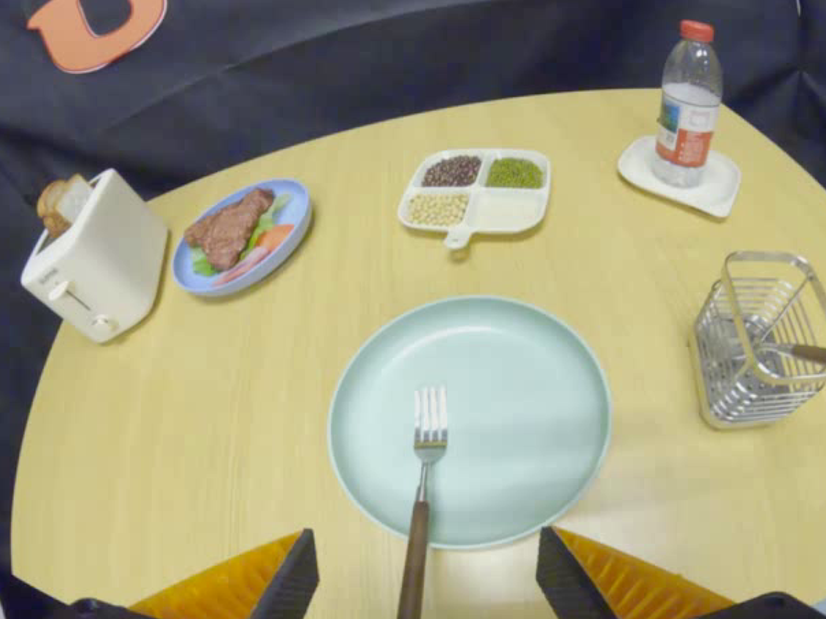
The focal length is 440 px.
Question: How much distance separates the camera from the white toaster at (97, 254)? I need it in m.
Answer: 0.369 m

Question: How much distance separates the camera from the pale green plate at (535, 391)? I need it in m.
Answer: 0.311 m

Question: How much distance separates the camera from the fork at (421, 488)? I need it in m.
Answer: 0.280 m

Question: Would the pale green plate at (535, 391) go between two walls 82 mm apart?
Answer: no

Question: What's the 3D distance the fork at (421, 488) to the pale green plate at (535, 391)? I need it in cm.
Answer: 11.2 cm

